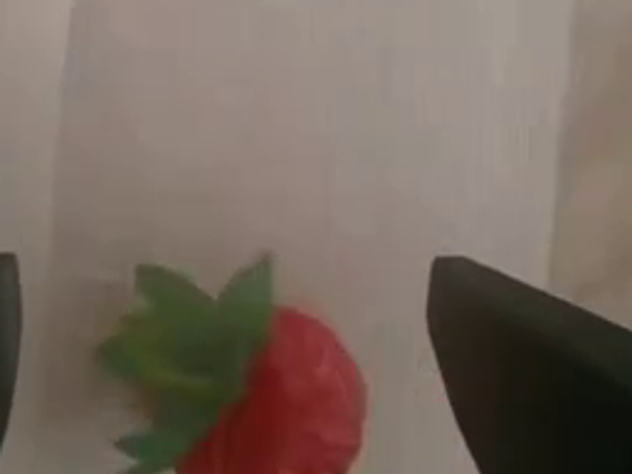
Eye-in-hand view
[request] What distance separates the surface at 598,206 from the camera? Tell me briefly.
[reply] The surface at 598,206 sits 16.9 cm from the camera.
[request] What distance separates the surface at 109,8 from the camera? Tell me briefly.
[reply] The surface at 109,8 sits 12.5 cm from the camera.
[request] What distance separates the surface at 551,45 from the camera? Tell me briefly.
[reply] The surface at 551,45 sits 16.1 cm from the camera.
[request] What distance separates the surface at 53,20 from the camera? Tell me briefly.
[reply] The surface at 53,20 sits 12.1 cm from the camera.
[request] What distance separates the surface at 225,240 from the camera? Tell me briefly.
[reply] The surface at 225,240 sits 13.8 cm from the camera.
[request] What distance separates the surface at 117,53 from the camera? Tell me briefly.
[reply] The surface at 117,53 sits 12.6 cm from the camera.
[request] What is the true 3D distance from the surface at 551,45 to the surface at 285,28? Tell me briefly.
[reply] The real-world distance between the surface at 551,45 and the surface at 285,28 is approximately 5.4 cm.
[request] distance camera the surface at 285,28
Tell me briefly.
[reply] Relative to the camera, the surface at 285,28 sits at a depth of 13.8 cm.
